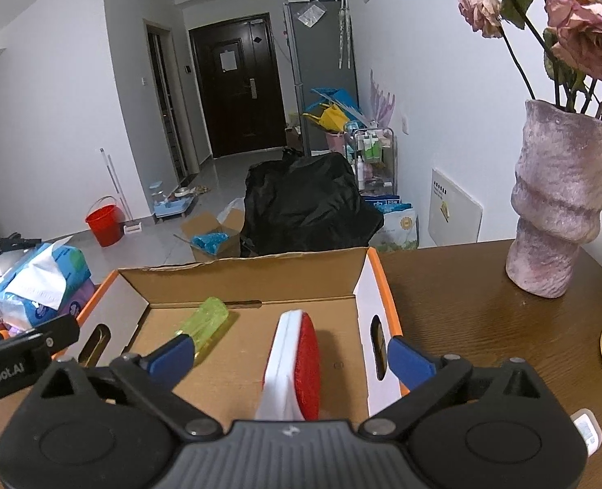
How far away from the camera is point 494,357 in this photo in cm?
25.4

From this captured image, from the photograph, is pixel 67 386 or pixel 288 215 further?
pixel 288 215

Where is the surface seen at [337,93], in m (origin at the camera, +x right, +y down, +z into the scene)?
(0.286, -1.188, 2.163)

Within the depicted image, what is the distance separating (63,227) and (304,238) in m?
2.735

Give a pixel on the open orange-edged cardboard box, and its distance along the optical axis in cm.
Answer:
(379,282), 27.7 cm

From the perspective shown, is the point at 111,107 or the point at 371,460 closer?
the point at 371,460

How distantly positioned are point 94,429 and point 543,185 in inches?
15.56

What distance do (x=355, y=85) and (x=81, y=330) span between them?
2827mm

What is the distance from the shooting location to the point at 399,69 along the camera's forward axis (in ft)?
4.621

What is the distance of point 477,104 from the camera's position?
2.607ft

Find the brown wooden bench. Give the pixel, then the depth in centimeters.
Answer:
[475,298], 33.4 centimeters

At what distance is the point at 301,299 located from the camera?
14.46 inches

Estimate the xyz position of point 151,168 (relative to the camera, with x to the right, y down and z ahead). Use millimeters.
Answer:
(-1425, -757, 2619)

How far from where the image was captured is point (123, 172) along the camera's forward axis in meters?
2.301

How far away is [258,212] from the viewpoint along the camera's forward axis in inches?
51.25

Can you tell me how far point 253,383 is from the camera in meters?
0.273

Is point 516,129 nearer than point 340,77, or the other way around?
point 516,129

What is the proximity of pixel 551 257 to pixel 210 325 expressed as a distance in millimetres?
421

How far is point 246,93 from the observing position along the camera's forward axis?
402.3 cm
